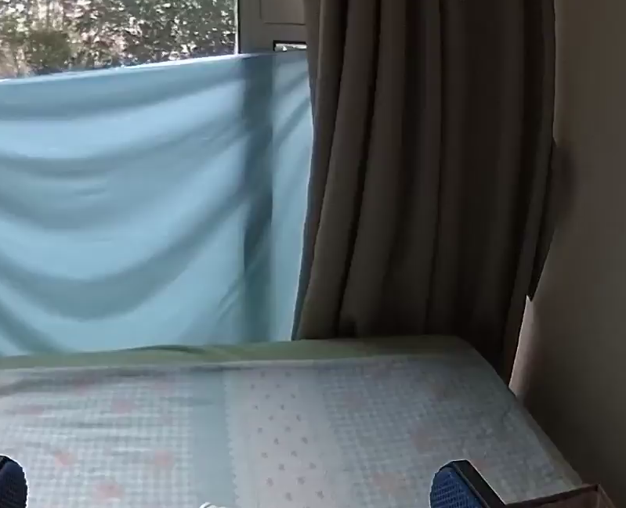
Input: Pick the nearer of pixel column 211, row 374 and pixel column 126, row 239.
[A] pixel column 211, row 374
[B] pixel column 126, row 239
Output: [A]
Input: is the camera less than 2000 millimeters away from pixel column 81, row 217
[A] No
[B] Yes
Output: [B]
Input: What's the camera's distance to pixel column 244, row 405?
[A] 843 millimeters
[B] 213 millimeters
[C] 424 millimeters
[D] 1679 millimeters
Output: [A]
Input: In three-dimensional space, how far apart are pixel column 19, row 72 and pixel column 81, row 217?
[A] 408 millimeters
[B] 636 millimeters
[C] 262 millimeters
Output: [A]
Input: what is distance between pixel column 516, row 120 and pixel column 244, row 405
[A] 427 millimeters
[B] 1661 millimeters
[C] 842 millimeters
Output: [C]
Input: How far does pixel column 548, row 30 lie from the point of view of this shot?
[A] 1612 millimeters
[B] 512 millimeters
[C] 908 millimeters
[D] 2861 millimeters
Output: [C]
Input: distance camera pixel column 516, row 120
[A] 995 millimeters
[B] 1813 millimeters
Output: [A]
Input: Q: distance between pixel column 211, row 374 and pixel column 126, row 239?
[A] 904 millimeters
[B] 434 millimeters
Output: [B]
